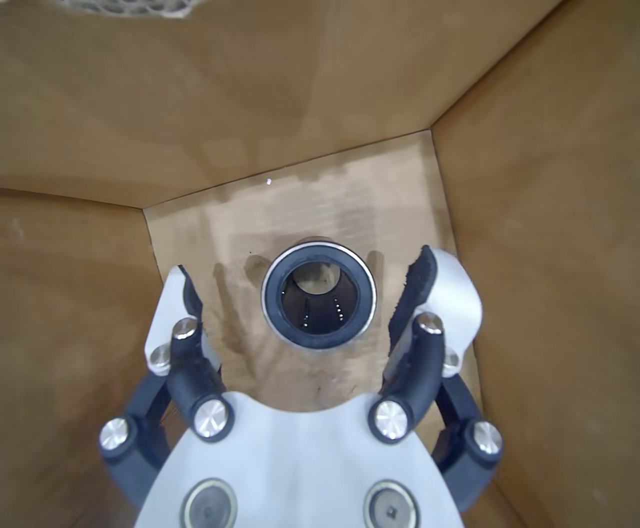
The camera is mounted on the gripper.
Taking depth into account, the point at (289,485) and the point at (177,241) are 17 centimeters apart.
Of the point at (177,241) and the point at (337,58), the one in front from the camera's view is the point at (337,58).
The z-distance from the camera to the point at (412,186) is 16 centimeters.
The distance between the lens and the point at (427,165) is 16 centimeters.
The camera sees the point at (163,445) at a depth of 7 centimeters.
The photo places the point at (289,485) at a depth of 5 centimeters.
